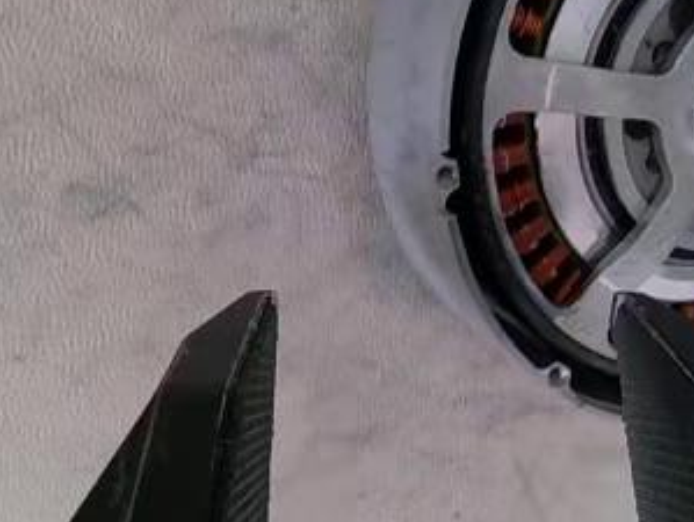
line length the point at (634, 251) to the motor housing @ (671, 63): 3cm.
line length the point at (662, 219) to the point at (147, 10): 8cm.
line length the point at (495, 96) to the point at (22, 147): 7cm.
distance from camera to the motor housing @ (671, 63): 13cm.
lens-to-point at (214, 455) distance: 7cm.
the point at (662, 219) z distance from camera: 14cm.
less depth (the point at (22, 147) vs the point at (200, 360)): The point at (200, 360).
